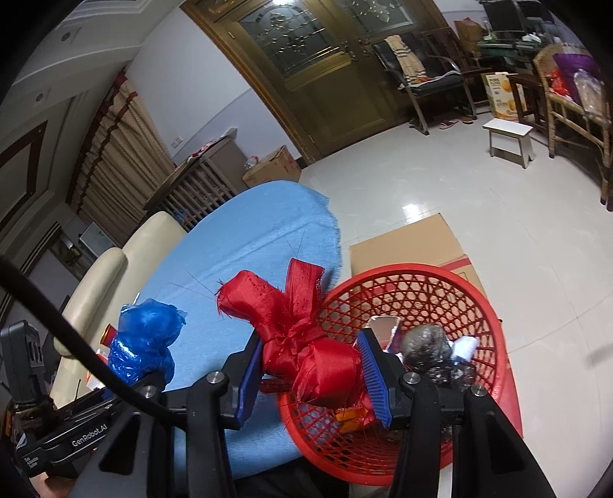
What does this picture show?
A black gripper with blue pads holds a shiny red bundle over a red plastic basket in a tiled room, next to a surface covered in blue fabric.
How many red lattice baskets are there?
There is one red lattice basket.
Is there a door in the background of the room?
Yes, there is a door in the background.
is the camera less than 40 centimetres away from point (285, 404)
yes
